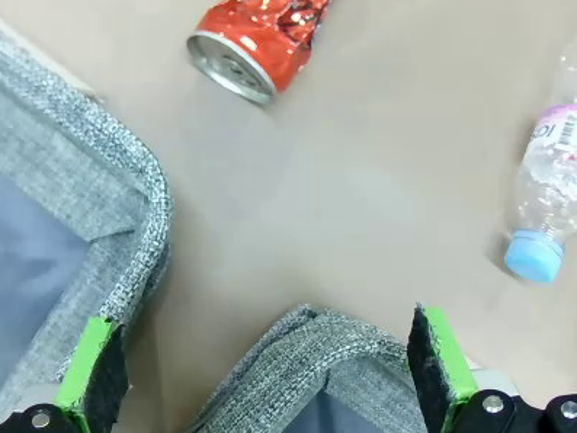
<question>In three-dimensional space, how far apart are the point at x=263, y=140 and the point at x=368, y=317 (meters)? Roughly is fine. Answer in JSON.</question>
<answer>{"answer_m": 0.11}</answer>
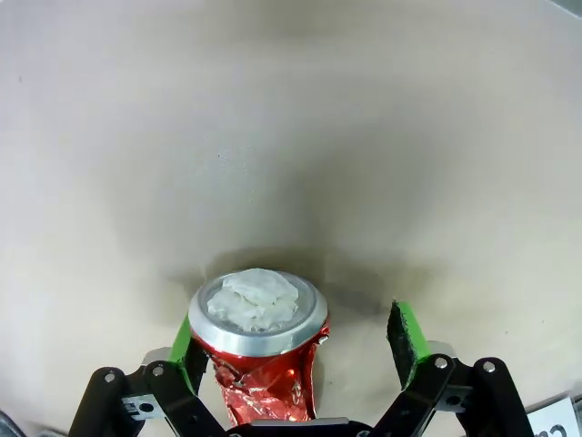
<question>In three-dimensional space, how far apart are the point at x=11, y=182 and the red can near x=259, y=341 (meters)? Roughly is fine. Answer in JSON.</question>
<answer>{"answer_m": 0.14}</answer>
